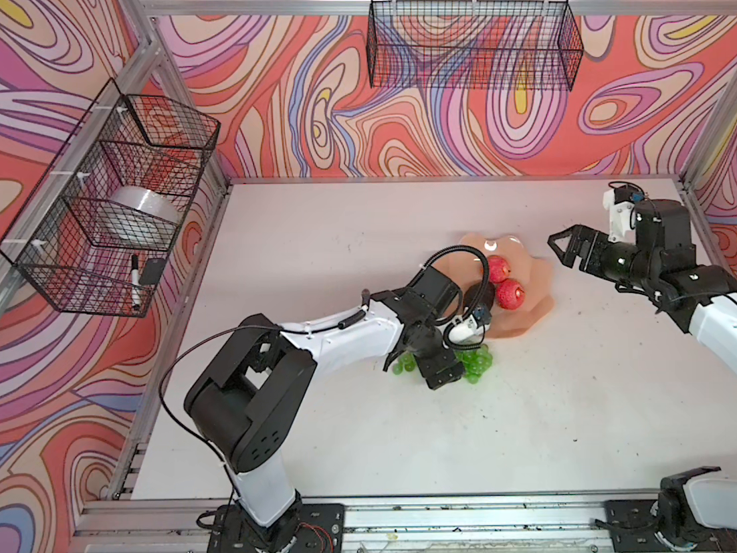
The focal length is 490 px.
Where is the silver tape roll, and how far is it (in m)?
(161, 210), 0.745 m
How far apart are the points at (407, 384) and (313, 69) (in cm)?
67.6
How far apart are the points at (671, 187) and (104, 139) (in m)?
1.216
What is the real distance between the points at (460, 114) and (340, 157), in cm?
31.9
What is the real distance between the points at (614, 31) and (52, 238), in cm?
103.6
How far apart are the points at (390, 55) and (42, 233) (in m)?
0.682
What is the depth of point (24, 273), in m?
0.621
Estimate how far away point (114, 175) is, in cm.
81.3
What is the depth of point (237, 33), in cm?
98.0
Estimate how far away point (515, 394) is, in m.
0.894
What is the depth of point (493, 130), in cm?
118.0
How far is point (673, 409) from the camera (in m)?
0.895
